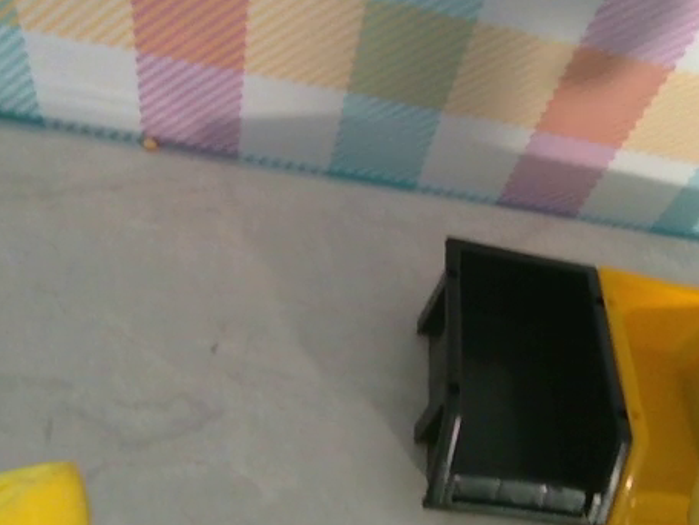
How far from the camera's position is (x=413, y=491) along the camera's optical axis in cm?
39.7

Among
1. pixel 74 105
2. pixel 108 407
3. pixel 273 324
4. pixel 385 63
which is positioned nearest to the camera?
pixel 108 407

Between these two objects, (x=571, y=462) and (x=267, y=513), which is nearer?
(x=267, y=513)

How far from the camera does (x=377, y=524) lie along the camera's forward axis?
38.0 centimetres

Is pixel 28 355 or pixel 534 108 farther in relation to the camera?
pixel 534 108

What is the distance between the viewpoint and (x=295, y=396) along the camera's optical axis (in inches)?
16.71

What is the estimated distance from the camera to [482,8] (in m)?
0.458

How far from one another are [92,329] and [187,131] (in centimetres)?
21.4

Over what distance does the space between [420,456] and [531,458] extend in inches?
3.21

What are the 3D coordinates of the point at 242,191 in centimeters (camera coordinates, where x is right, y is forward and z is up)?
(-9.3, 53.6, 6.3)

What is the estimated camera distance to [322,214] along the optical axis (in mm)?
537

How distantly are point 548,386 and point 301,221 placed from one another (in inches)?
9.67

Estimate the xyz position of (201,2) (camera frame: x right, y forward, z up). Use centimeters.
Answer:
(-11.2, 46.5, 19.8)

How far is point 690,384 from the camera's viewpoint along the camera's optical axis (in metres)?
0.475

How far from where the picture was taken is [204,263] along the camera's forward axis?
480 millimetres

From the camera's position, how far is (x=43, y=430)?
1.246ft

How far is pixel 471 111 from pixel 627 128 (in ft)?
0.481

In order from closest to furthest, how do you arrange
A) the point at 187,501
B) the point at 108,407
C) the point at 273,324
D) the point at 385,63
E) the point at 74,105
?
the point at 187,501, the point at 108,407, the point at 273,324, the point at 385,63, the point at 74,105

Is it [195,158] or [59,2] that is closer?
[59,2]

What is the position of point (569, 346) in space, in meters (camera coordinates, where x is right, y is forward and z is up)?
(0.167, 0.446, -0.063)

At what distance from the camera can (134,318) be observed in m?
0.439

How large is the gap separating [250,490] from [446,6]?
37.4 cm

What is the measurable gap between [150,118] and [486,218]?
0.323 m
